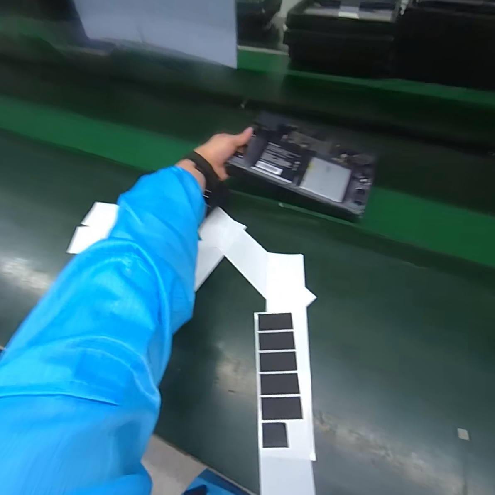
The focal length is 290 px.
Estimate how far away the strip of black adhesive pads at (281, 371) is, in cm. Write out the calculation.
Opposite edges: (275, 312), (282, 448)
Actual size ≈ 17.6 cm
Apparent size = sqrt((282 - 275)^2 + (448 - 312)^2) = 136 px
Distance from the camera = focal length * actual size / apparent size = 290 * 17.6 / 136 = 37.5 cm
